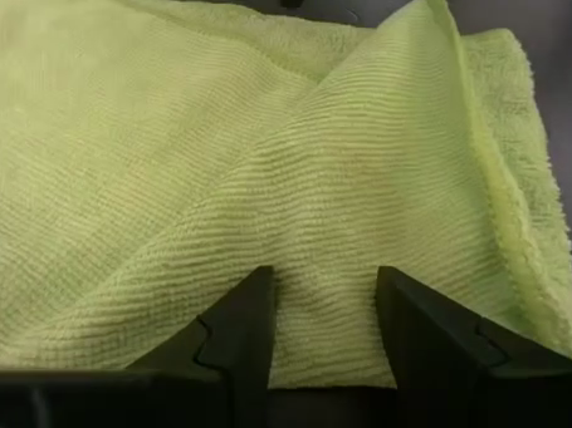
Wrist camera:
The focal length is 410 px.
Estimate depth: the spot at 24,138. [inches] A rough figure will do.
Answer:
5 in.
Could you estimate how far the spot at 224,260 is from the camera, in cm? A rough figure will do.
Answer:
10 cm.
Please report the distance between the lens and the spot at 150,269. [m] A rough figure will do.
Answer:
0.10 m.
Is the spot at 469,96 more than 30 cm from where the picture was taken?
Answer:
No.
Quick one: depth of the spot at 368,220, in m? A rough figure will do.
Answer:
0.11 m.
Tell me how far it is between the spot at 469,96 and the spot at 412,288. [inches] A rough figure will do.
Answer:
3 in.
